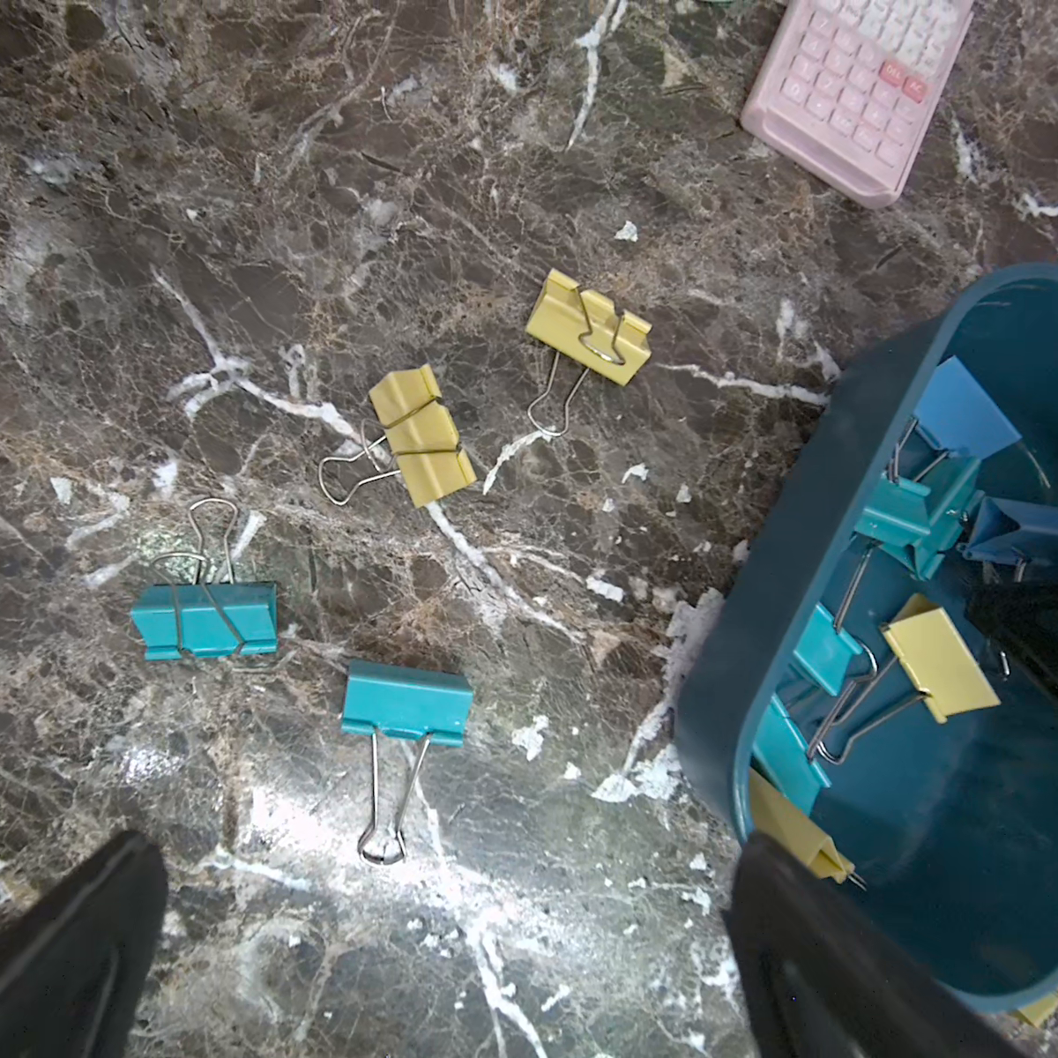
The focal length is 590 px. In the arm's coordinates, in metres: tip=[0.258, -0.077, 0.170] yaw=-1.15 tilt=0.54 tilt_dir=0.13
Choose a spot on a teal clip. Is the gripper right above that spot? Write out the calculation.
Teal clip: at (405, 703)
Spot straight below the gripper: (381, 681)
Offset right in the image ≈ 0.009 m
Offset up in the image ≈ -0.009 m
Image right, in the arm's axes = (cos(yaw), sin(yaw)) = (cos(-1.15), sin(-1.15)) = (0.408, -0.913)
Image up, in the arm's axes = (-sin(yaw), cos(yaw)) = (0.913, 0.408)
Move = offset right × image right + offset up × image up = 0.009 × (0.408, -0.913) + (-0.009) × (0.913, 0.408) = (-0.005, -0.012) m
Goal = tip + move = (0.258, -0.077) + (-0.005, -0.012) = (0.253, -0.089) m
Distance to move = √((-0.005)² + (-0.012)²) = 0.013 m
Lined up (within 0.02 m)? 0.013 < 0.02, so yes
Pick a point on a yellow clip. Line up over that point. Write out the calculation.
Yellow clip: at (922, 637)
Spot straight below the gripper: (381, 681)
Offset right in the image ≈ 0.239 m
Offset up in the image ≈ 0.012 m
Image right, in the arm's axes = (cos(yaw), sin(yaw)) = (cos(-1.15), sin(-1.15)) = (0.408, -0.913)
Image up, in the arm's axes = (-sin(yaw), cos(yaw)) = (0.913, 0.408)
Move = offset right × image right + offset up × image up = 0.239 × (0.408, -0.913) + 0.012 × (0.913, 0.408) = (0.108, -0.213) m
Goal = tip + move = (0.258, -0.077) + (0.108, -0.213) = (0.366, -0.290) m
Distance to move = √(0.108² + (-0.213)²) = 0.239 m
Lined up before moving (within 0.02 m)? 0.239 ≥ 0.02, so no
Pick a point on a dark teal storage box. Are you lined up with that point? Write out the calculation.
Dark teal storage box: at (975, 813)
Spot straight below the gripper: (381, 681)
Offset right in the image ≈ 0.262 m
Offset up in the image ≈ -0.061 m
Image right, in the arm's axes = (cos(yaw), sin(yaw)) = (cos(-1.15), sin(-1.15)) = (0.408, -0.913)
Image up, in the arm's axes = (-sin(yaw), cos(yaw)) = (0.913, 0.408)
Move = offset right × image right + offset up × image up = 0.262 × (0.408, -0.913) + (-0.061) × (0.913, 0.408) = (0.051, -0.264) m
Goal = tip + move = (0.258, -0.077) + (0.051, -0.264) = (0.309, -0.341) m
Distance to move = √(0.051² + (-0.264)²) = 0.269 m
Lined up (within 0.02 m)? 0.269 ≥ 0.02, so no
